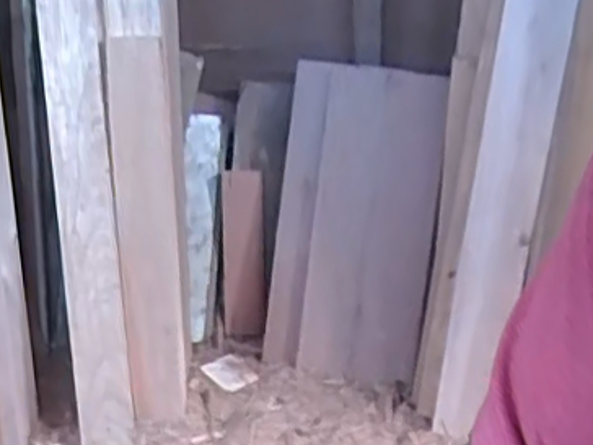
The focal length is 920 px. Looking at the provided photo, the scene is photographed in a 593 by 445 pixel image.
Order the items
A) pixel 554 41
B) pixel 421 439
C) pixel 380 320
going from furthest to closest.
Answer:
1. pixel 380 320
2. pixel 421 439
3. pixel 554 41

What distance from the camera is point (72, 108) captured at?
4.935ft

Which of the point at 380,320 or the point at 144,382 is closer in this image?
the point at 144,382

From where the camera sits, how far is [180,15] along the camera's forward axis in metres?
1.868

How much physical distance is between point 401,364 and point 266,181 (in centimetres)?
45.6

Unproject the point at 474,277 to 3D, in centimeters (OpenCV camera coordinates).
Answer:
(29.9, 9.3, 153.4)

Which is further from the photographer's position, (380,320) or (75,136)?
(380,320)

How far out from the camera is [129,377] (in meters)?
1.592

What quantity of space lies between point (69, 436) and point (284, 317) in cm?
47.0

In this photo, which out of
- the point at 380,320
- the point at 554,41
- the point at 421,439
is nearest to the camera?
the point at 554,41

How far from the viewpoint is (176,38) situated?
5.988 ft

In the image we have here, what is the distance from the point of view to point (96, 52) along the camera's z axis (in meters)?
1.528

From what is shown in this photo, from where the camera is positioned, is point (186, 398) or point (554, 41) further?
point (186, 398)

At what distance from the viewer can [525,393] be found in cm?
38.2

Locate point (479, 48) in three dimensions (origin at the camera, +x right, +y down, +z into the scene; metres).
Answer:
(0.301, -0.286, 1.516)

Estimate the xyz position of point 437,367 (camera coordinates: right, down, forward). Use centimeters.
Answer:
(24.8, 25.6, 160.7)

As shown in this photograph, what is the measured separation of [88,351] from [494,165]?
0.742 metres

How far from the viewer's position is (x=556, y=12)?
1.428 metres

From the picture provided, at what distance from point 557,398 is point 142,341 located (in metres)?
1.323

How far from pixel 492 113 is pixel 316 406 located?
0.626 meters

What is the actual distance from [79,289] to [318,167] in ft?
1.721

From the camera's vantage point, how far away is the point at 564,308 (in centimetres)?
34.1

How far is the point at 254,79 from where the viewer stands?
6.685ft
